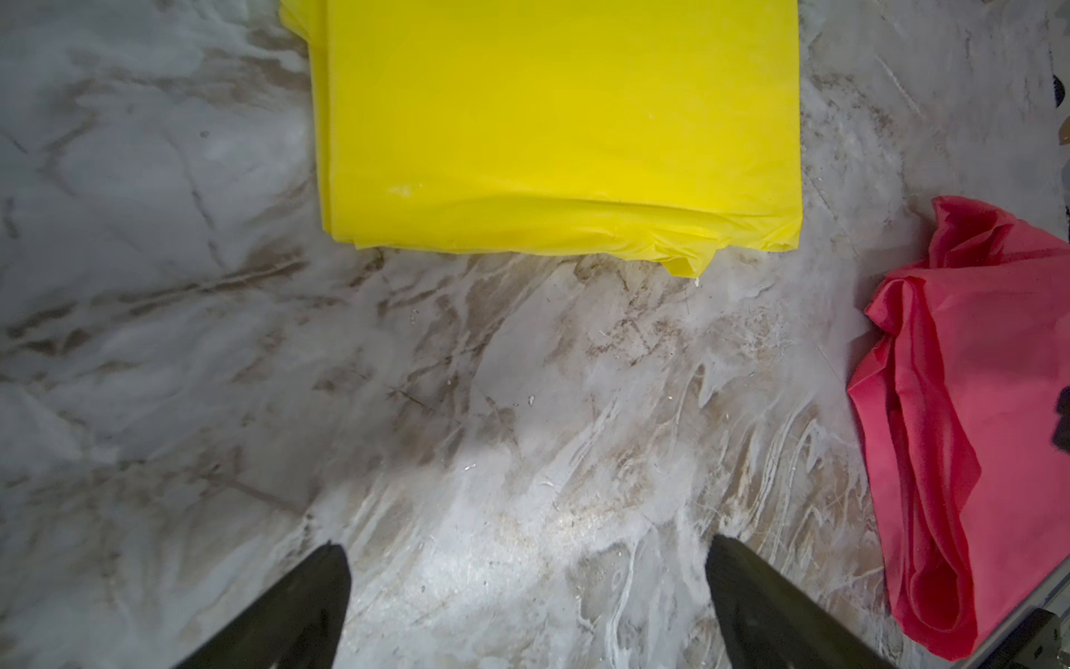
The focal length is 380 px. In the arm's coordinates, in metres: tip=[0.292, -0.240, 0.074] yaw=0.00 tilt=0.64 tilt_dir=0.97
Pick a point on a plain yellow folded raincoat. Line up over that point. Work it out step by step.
Plain yellow folded raincoat: pixel (555, 127)
Going straight down, the gripper lands at: (471, 486)
Offset right in the picture: about 0.028 m
Offset up in the picture: about 0.134 m
Picture right, in the arm's axes = (cos(yaw), sin(yaw)) = (cos(0.00), sin(0.00)) = (1.000, 0.000)
Picture up, in the arm's axes = (-sin(yaw), cos(yaw)) = (0.000, 1.000)
Move = offset right * picture right + offset up * picture up = 0.028 * (1.000, 0.000) + 0.134 * (0.000, 1.000) = (0.028, 0.134) m
Target = tip + move = (0.292, -0.240) + (0.028, 0.134) = (0.320, -0.106) m
Distance to move = sqrt(0.028^2 + 0.134^2) = 0.137 m
Already lined up (within 0.02 m)? 0.137 >= 0.02, so no
